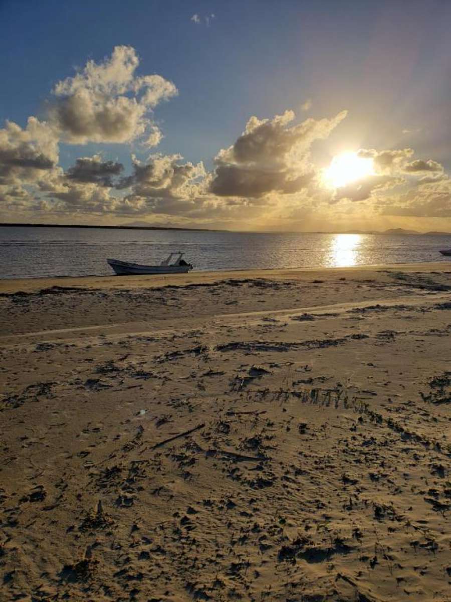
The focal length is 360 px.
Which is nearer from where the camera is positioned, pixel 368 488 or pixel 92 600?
pixel 92 600

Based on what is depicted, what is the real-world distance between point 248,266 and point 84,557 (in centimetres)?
5153

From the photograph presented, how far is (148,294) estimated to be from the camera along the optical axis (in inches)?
706

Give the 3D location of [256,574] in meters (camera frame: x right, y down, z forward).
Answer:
(0.27, 2.35, 3.10)

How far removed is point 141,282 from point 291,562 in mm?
24116

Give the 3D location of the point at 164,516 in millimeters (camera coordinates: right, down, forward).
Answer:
(-644, 2277, 3805)

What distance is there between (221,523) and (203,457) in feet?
3.74

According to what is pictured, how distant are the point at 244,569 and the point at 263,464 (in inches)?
58.0

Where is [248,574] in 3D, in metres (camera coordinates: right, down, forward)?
(0.20, 2.35, 3.10)

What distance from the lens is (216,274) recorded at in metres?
35.3

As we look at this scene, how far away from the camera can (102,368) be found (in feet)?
25.9

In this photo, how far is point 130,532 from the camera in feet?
11.8

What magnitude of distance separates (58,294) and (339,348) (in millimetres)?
14443

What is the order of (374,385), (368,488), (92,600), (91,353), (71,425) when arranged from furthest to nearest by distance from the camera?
(91,353)
(374,385)
(71,425)
(368,488)
(92,600)

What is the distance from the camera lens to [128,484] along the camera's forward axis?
14.0 ft

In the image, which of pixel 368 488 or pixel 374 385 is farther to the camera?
pixel 374 385

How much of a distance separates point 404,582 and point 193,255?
75329mm

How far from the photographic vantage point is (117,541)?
3.49 metres

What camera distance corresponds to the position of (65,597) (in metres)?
2.97

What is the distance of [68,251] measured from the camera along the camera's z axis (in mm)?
73438

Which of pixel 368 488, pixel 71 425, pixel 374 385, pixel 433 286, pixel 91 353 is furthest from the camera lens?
pixel 433 286

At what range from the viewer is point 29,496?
408 cm
